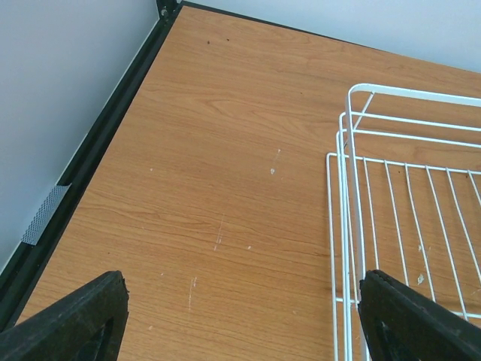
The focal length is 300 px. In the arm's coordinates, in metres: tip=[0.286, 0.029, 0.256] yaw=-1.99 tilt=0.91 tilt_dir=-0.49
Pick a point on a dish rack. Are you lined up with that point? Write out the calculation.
Dish rack: at (404, 214)
Going straight down, the gripper lands at: (222, 319)
Error right in the image ≈ 0.234 m
Error up in the image ≈ 0.124 m
Image right, in the arm's axes = (cos(yaw), sin(yaw)) = (cos(-1.99), sin(-1.99)) = (-0.407, -0.913)
Image up, in the arm's axes = (-sin(yaw), cos(yaw)) = (0.913, -0.407)
Move = error right · image right + error up · image up = 0.234 · (-0.407, -0.913) + 0.124 · (0.913, -0.407) = (0.018, -0.264) m
Goal = tip + move = (0.286, 0.029) + (0.018, -0.264) = (0.304, -0.235) m
Distance to move = √(0.018² + (-0.264)²) = 0.265 m
Lined up (within 0.02 m)? 0.265 ≥ 0.02, so no
